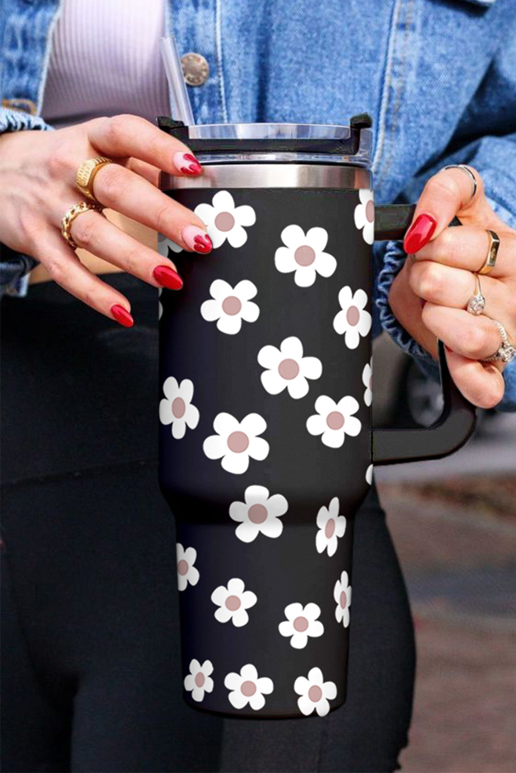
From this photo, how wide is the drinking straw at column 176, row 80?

0.7 centimeters

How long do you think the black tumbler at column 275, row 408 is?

25.3 centimeters

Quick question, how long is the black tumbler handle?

11.4 centimeters

